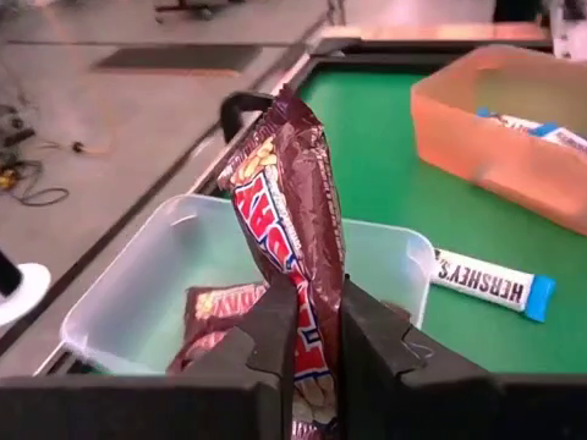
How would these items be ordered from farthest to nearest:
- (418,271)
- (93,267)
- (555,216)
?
(93,267)
(555,216)
(418,271)

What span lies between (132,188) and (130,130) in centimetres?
62.3

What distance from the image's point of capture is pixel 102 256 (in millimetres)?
1583

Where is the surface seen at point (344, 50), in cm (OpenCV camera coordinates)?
(7.1, -24.0, 56.5)

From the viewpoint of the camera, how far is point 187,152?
2053 millimetres

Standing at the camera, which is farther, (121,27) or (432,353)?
(121,27)

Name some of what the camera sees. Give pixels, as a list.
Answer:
- clear tub (146, 286)

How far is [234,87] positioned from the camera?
253.4 centimetres

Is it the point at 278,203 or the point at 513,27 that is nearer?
the point at 278,203

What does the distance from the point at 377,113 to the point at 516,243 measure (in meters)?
0.221

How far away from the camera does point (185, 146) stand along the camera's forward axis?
6.877 ft

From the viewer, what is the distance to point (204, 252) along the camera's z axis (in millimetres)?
307

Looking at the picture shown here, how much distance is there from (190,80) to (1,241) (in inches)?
61.96

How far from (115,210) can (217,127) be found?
73.2 cm

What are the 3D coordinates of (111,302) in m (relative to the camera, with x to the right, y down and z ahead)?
(-0.112, 0.051, 0.238)

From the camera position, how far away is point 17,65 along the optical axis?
3520 millimetres

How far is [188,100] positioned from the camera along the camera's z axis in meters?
2.486

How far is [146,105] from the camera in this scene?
253.8 cm
